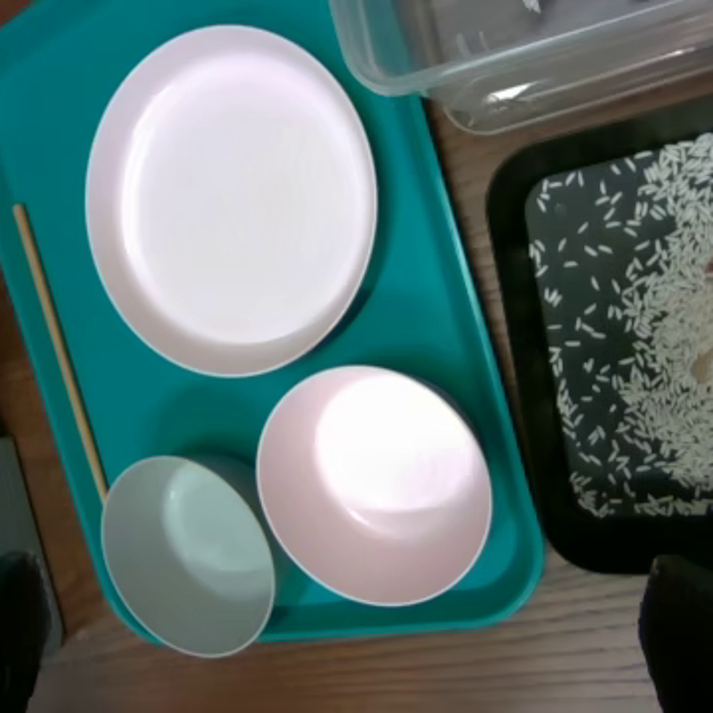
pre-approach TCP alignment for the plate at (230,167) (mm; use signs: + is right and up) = (-64, 17)
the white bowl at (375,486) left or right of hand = right
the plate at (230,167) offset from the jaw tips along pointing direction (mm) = 298
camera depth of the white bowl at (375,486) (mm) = 352
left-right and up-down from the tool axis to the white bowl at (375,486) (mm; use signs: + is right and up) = (17, -141)
